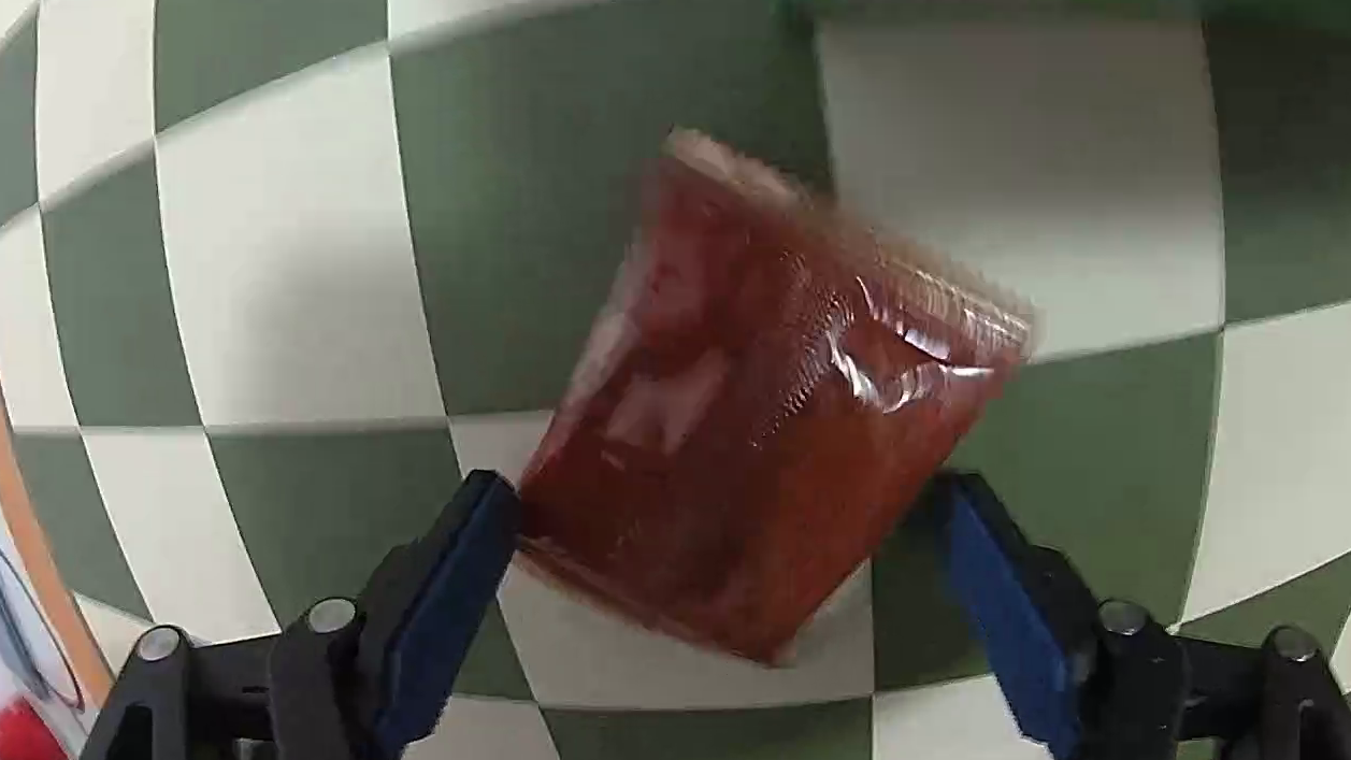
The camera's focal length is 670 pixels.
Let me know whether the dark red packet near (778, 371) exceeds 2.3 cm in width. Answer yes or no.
yes
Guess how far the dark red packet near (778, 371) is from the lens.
3.8 in
